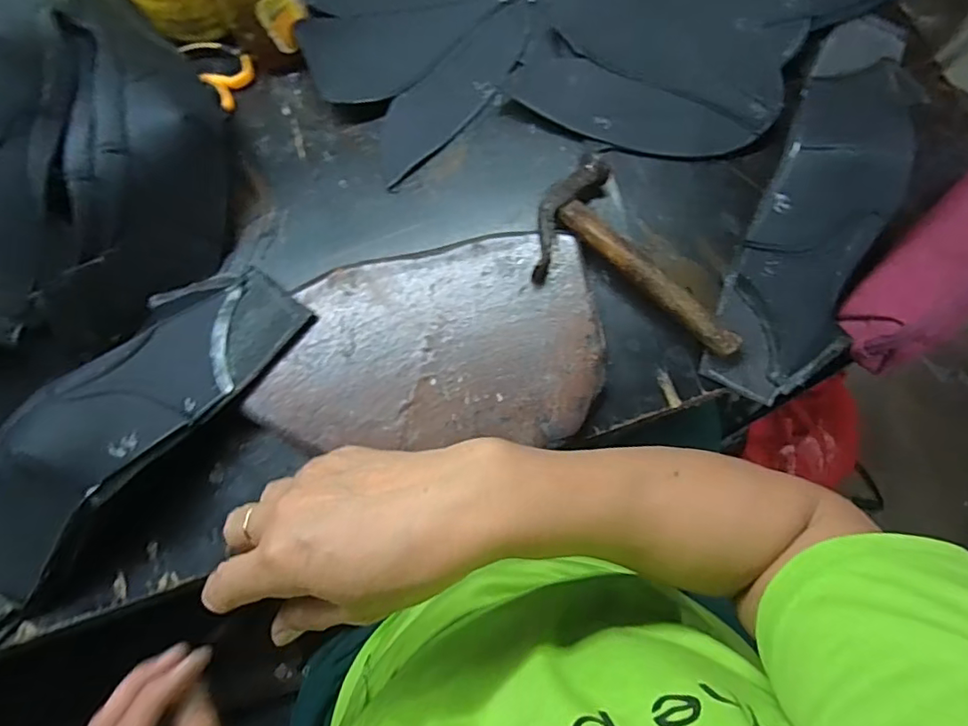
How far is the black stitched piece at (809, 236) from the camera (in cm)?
41.6
